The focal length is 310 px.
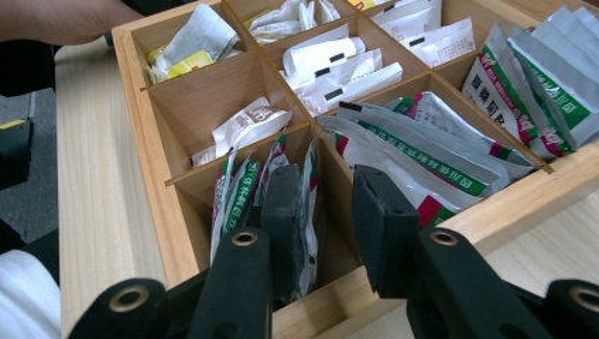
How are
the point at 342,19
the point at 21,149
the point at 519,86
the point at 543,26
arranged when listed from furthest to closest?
the point at 21,149 > the point at 342,19 > the point at 543,26 > the point at 519,86

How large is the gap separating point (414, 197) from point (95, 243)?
19.9 centimetres

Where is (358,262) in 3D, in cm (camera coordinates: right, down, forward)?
(3.3, 5.2, 17.2)

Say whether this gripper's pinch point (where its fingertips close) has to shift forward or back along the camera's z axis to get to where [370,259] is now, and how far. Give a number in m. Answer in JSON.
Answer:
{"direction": "back", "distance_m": 0.036}

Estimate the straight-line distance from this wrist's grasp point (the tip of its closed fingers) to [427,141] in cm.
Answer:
5.1

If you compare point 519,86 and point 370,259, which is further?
point 519,86

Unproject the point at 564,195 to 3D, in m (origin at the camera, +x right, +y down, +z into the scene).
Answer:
(0.102, 0.010, 0.117)

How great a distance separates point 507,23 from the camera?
0.18 meters

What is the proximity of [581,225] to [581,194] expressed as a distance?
3.0cm

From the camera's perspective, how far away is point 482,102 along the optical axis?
0.16 meters

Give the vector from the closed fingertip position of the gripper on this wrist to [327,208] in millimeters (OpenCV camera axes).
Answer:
(7, 16, 64)

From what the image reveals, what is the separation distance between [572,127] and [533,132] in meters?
0.02

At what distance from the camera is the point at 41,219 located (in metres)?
0.93

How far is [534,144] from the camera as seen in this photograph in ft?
0.43

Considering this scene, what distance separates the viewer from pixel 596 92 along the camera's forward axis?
0.12m

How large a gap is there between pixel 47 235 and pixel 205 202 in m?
0.24

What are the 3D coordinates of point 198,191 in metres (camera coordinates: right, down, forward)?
(-0.047, 0.010, 0.143)

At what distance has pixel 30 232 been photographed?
35.63 inches

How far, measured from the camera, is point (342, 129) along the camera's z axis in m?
0.14

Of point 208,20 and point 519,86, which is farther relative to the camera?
point 208,20

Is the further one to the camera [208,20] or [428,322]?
[208,20]

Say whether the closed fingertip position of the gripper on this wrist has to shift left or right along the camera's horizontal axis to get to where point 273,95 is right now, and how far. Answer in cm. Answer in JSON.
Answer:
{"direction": "left", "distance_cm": 2.5}

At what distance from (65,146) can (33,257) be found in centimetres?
9.5

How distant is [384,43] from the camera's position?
182 millimetres

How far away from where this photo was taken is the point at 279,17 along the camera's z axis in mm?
230

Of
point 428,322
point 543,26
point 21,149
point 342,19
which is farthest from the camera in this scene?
point 21,149
